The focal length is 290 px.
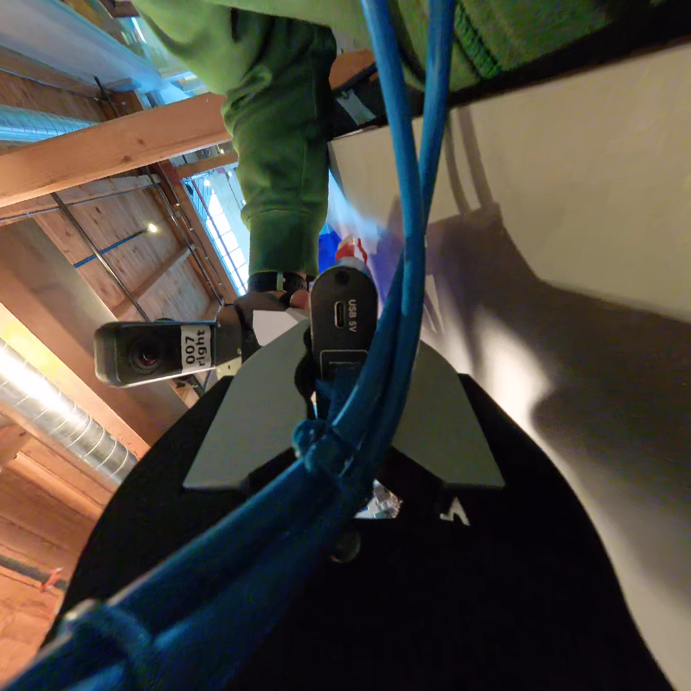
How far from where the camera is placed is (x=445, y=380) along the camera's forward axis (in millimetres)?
91

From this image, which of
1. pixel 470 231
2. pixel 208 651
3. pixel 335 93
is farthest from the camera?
pixel 335 93

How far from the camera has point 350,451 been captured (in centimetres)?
5.7

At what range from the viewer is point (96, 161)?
4.573 ft

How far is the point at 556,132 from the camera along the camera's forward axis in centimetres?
5.4

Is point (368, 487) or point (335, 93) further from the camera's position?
point (335, 93)

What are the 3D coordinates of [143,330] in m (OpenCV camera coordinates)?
(-0.143, -0.011, 0.205)

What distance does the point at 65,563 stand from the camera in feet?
7.288

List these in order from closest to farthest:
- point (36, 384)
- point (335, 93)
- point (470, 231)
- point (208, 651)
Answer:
point (208, 651) < point (470, 231) < point (335, 93) < point (36, 384)

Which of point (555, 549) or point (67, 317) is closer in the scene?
point (555, 549)

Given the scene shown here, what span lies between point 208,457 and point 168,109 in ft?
6.153

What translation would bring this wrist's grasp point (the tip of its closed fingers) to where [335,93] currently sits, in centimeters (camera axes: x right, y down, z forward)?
(-1.2, -29.1, 20.1)

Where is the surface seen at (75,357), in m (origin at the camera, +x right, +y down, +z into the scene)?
(-1.971, 0.085, 2.116)

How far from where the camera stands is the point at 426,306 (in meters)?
0.158

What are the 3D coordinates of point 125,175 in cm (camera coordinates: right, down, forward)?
(-343.4, -265.5, 451.6)

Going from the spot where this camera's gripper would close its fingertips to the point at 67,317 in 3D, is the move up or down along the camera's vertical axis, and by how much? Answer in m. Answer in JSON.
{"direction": "up", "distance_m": 0.181}

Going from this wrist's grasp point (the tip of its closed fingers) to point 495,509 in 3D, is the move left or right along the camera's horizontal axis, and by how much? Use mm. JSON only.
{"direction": "right", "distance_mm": 31}

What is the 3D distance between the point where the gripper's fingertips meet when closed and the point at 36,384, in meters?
2.304

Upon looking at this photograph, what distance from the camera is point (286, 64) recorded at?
249 millimetres

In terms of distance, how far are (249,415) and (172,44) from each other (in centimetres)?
31.7

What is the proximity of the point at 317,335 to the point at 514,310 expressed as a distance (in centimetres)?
6.0

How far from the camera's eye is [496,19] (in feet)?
0.271

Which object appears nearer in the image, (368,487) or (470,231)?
(368,487)

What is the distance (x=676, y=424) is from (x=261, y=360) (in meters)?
0.099

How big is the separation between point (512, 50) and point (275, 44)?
0.242 m

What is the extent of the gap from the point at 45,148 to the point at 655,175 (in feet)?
6.972

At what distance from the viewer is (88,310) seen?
1.961 meters
